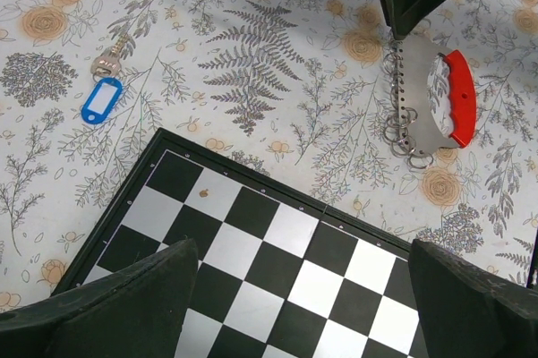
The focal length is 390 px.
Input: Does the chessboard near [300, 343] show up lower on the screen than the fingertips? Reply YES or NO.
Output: YES
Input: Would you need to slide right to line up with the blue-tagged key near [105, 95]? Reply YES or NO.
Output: NO
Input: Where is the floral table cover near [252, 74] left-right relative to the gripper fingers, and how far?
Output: 2.0 inches left
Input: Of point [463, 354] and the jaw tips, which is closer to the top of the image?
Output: the jaw tips
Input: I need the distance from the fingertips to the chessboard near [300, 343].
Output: about 6.7 inches
